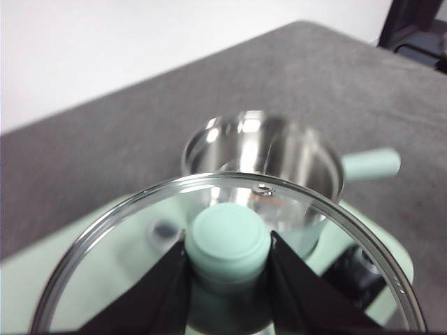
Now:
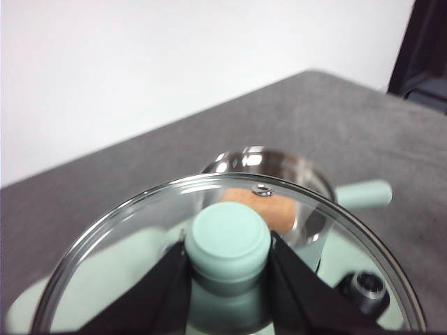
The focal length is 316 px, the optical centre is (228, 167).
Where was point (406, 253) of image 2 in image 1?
[405, 222]
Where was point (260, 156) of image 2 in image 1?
[257, 122]
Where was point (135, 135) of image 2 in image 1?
[109, 92]
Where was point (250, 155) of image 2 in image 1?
[246, 121]
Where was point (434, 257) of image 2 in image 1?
[434, 225]
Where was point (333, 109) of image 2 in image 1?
[327, 65]
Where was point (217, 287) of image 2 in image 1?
moved
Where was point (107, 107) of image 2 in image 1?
[75, 59]
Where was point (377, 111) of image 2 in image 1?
[373, 68]
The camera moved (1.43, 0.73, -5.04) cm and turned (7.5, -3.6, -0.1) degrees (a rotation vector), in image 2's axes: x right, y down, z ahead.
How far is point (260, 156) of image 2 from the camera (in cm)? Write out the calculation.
Same point in image 1: (257, 122)
Lens distortion: small
With the camera's turn undone = (257, 122) rotated by (-7.5, 3.6, 0.1) degrees = (277, 164)
Shift in x = 277 − 260 = 17 px
Pixels from centre = 277 − 228 = 49 px
Depth = (focal length × move right − pixels from centre × move ahead) / shift = (316 × 1.43 − 49 × (-5.04)) / 17 = (451.88 − (-246.96)) / 17 = 698.84 / 17 = 41.1 cm
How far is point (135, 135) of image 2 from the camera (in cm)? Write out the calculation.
Same point in image 1: (109, 92)
Lens distortion: small
With the camera's turn undone = (109, 92) rotated by (-7.5, 3.6, 0.1) degrees = (134, 136)
Shift in x = 134 − 135 = -1 px, too small to triangulate
Depth ≈ 70.0 cm
